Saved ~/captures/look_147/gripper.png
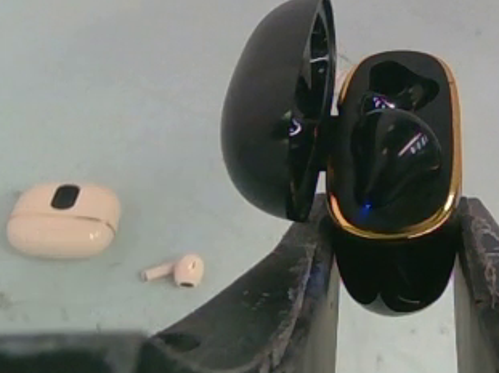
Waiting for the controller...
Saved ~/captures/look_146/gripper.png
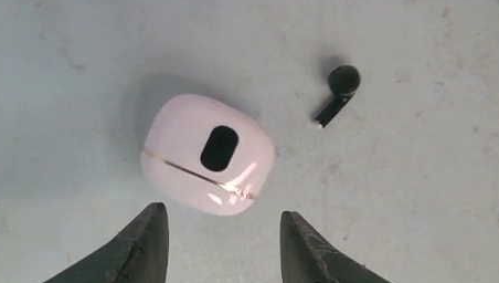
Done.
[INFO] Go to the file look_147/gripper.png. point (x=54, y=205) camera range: 40.1 cm.
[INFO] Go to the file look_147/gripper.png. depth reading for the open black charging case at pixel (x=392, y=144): 11.2 cm.
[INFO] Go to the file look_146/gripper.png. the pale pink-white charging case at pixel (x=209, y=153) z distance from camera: 19.1 cm.
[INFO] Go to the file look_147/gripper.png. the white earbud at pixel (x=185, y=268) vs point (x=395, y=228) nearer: Point (x=395, y=228).
